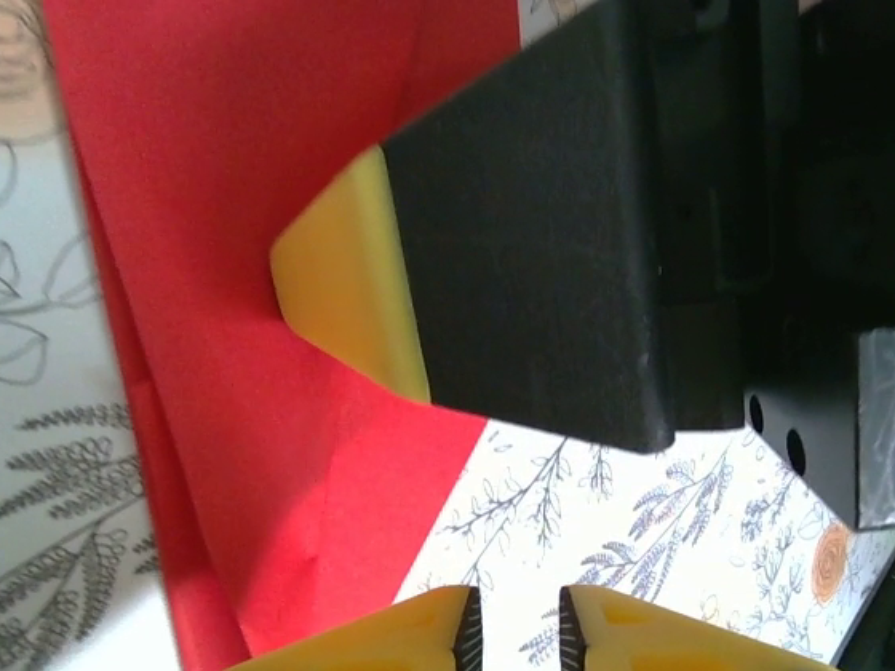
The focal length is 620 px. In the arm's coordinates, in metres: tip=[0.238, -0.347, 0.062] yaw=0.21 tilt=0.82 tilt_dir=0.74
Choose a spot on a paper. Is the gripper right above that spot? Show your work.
Paper: pixel (85, 670)
Spot straight below the gripper: (364, 540)
Offset right in the picture ≈ -0.049 m
Offset up in the picture ≈ -0.009 m
Picture right, in the arm's axes = (cos(yaw), sin(yaw)) = (cos(0.21), sin(0.21)) = (0.978, 0.208)
Picture up, in the arm's axes = (-sin(yaw), cos(yaw)) = (-0.208, 0.978)
Move = offset right × picture right + offset up × picture up = -0.049 × (0.978, 0.208) + (-0.009) × (-0.208, 0.978) = (-0.046, -0.019) m
Goal = tip + move = (0.238, -0.347) + (-0.046, -0.019) = (0.192, -0.366) m
Length of the move = √((-0.046)² + (-0.019)²) = 0.050 m
Lined up (within 0.02 m)? 0.050 ≥ 0.02, so no
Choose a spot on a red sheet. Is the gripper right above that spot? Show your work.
Red sheet: pixel (299, 483)
Spot straight below the gripper: (364, 540)
Offset right in the picture ≈ -0.013 m
Offset up in the picture ≈ 0.015 m
Picture right, in the arm's axes = (cos(yaw), sin(yaw)) = (cos(0.21), sin(0.21)) = (0.978, 0.208)
Picture up, in the arm's axes = (-sin(yaw), cos(yaw)) = (-0.208, 0.978)
Move = offset right × picture right + offset up × picture up = -0.013 × (0.978, 0.208) + 0.015 × (-0.208, 0.978) = (-0.016, 0.012) m
Goal = tip + move = (0.238, -0.347) + (-0.016, 0.012) = (0.222, -0.335) m
Length of the move = √((-0.016)² + 0.012²) = 0.02000 m
Lined up (within 0.02 m)? 0.02000 ≥ 0.02, so no
